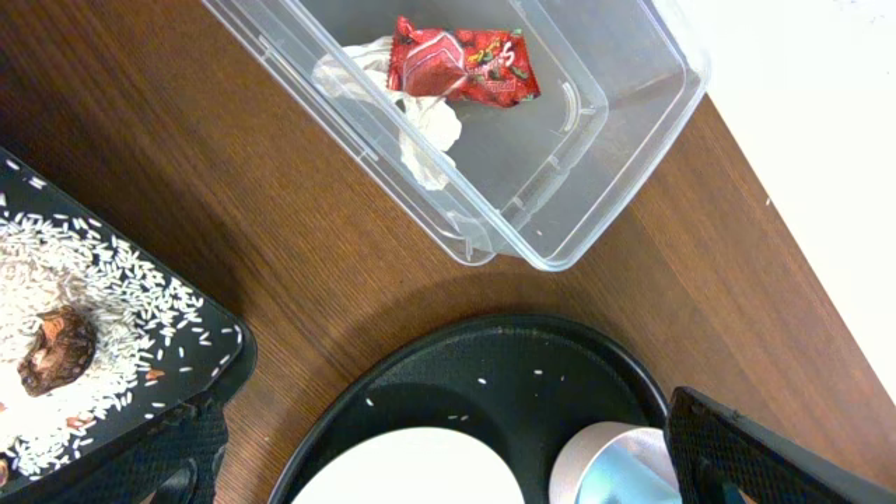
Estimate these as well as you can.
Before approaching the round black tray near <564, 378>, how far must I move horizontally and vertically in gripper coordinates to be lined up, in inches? Go 3.7 inches right and 7.3 inches down.
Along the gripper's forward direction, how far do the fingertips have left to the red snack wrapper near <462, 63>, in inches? It's 10.3 inches.
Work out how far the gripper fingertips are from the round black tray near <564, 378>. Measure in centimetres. Around 30.2 centimetres, I'd say.
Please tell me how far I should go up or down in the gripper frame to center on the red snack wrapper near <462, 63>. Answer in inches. Move the gripper 2.1 inches up.
